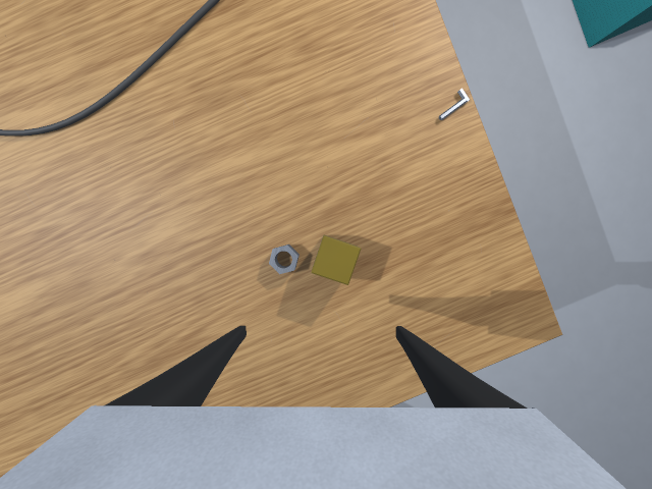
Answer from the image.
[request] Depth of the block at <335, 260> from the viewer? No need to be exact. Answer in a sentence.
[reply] The z-distance from the camera to the block at <335, 260> is 24 centimeters.
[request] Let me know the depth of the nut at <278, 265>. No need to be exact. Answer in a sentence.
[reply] Seen from the camera, the nut at <278, 265> lies at a depth of 26 centimeters.
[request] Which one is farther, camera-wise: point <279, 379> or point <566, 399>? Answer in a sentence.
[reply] Of point <279, 379> and point <566, 399>, the more remote from the camera is point <566, 399>.
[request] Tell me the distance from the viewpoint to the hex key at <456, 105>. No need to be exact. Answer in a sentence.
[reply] From the look of it, the hex key at <456, 105> is 26 centimeters from the camera.
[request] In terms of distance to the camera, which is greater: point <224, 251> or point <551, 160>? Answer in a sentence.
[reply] When point <224, 251> and point <551, 160> are compared by camera distance, the farther is point <551, 160>.
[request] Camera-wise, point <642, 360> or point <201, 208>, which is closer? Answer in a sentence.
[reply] Of point <201, 208> and point <642, 360>, the one nearer the lens is point <201, 208>.
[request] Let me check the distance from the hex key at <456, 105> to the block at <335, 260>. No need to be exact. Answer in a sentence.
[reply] The vector from the hex key at <456, 105> to the block at <335, 260> has a length of 19 centimeters.
